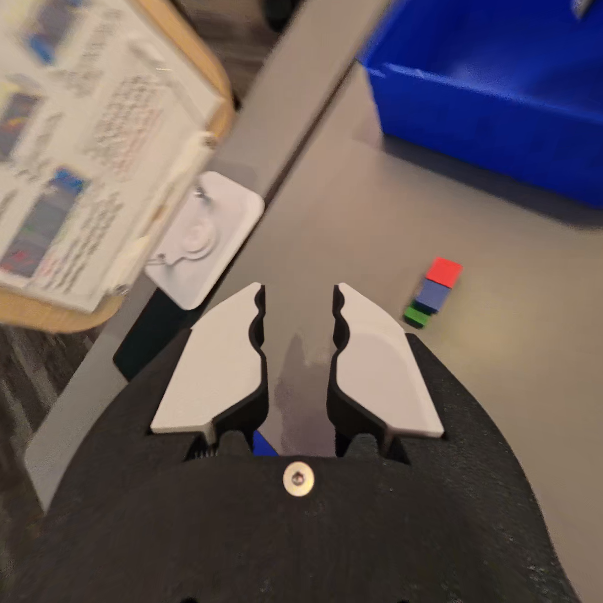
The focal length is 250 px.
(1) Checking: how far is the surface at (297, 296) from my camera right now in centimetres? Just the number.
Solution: 35.9
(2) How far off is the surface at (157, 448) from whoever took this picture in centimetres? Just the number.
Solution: 5.7
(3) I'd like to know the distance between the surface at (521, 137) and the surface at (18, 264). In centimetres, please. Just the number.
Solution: 48.6
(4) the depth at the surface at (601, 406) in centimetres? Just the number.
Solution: 23.1
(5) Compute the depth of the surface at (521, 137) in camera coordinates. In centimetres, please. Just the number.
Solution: 23.8
